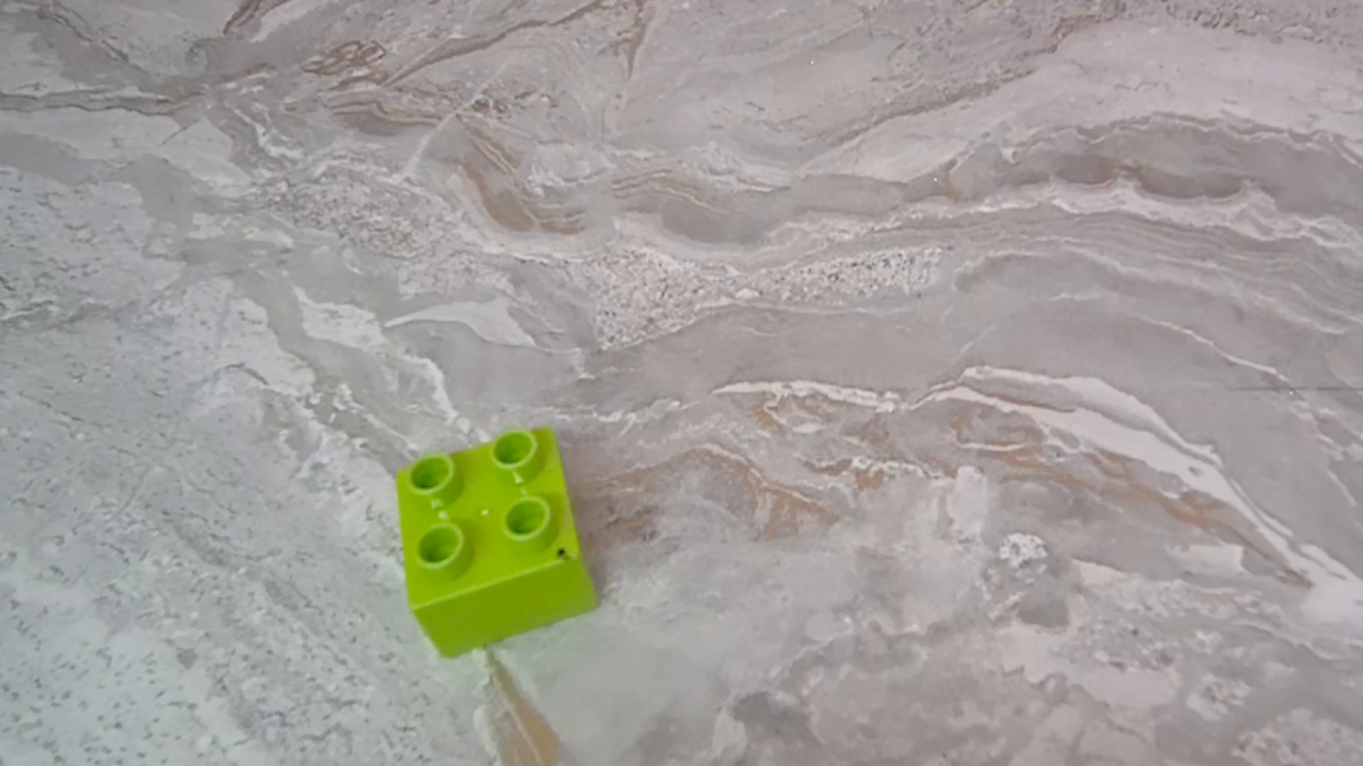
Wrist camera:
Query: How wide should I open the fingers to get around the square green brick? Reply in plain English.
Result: Side to side, the width of the square green brick is about 3.2 centimetres.
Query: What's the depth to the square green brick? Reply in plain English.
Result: The square green brick has a depth from the camera of 20.0 centimetres.
